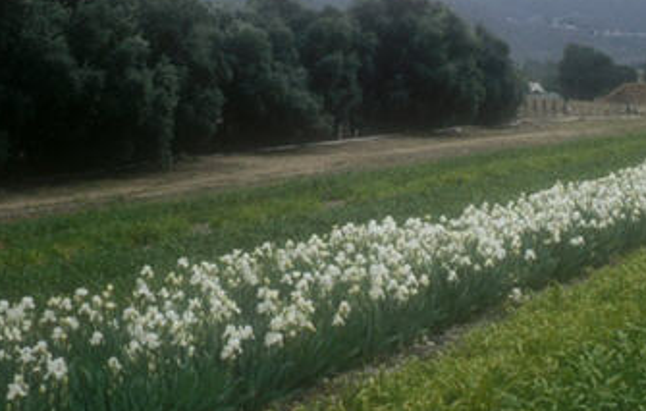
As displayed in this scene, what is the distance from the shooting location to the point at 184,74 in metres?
31.4

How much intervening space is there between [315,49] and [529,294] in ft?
114

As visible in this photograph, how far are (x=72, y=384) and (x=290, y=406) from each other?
184 cm

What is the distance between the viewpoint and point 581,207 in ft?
43.9

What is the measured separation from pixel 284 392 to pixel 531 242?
5.20m

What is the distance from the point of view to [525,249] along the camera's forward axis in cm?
1132

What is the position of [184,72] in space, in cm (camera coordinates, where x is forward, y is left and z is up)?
(3133, 454, 441)

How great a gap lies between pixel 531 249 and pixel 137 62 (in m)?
20.9

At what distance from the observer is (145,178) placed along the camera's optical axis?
28636mm

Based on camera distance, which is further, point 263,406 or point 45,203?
point 45,203

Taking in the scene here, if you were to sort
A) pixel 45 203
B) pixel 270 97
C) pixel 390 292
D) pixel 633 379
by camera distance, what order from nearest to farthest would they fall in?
1. pixel 633 379
2. pixel 390 292
3. pixel 45 203
4. pixel 270 97

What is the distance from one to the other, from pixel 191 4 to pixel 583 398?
29.5 meters

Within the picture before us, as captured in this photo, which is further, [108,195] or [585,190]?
[108,195]

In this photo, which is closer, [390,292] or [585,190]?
[390,292]

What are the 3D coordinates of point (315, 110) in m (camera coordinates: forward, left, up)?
(39.73, 0.29, 4.02)

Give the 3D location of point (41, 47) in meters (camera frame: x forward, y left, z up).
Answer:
(26.03, 7.55, 4.29)

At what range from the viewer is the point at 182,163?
109 feet

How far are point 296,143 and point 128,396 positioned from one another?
35.3 meters

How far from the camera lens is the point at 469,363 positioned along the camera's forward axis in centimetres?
699

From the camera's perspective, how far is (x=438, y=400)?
20.0ft

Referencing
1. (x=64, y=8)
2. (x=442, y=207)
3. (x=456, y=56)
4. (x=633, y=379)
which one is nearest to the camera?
(x=633, y=379)

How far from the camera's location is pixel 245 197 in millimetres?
21140

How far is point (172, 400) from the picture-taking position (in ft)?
20.4
